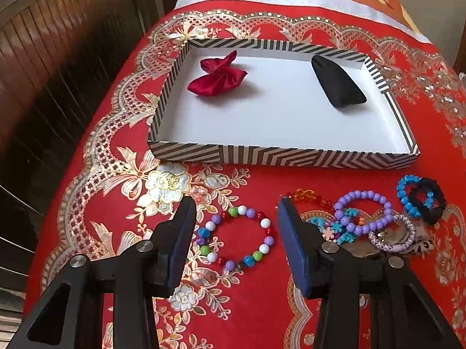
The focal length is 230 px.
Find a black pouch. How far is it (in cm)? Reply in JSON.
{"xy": [338, 81], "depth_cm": 30.3}
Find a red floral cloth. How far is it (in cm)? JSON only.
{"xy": [276, 315], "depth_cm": 16.6}
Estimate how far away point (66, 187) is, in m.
0.238
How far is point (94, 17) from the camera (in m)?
0.397
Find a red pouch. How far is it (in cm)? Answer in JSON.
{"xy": [217, 75], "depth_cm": 31.6}
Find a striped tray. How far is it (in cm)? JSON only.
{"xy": [276, 155], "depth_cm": 23.5}
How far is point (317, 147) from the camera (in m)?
0.271
